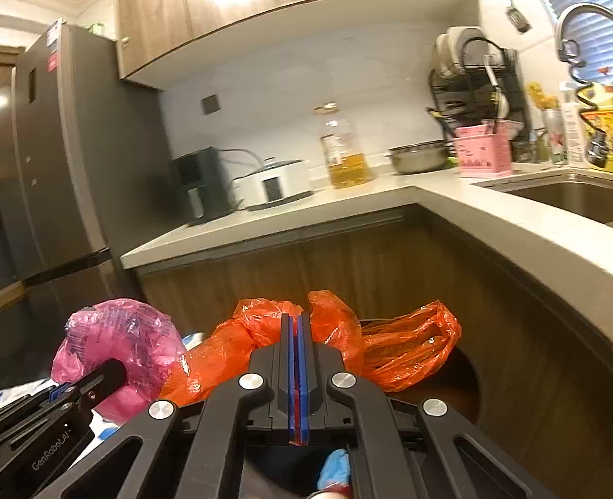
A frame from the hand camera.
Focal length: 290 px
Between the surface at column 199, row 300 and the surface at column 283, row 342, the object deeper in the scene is the surface at column 199, row 300.
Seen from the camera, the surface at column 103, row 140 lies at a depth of 84.7 cm.
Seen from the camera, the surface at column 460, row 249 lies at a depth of 54.1 cm.
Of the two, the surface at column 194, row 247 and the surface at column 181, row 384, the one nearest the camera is the surface at column 181, row 384.
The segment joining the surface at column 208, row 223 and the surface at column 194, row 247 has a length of 22.7 cm.
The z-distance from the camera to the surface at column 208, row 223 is 106.6 cm.
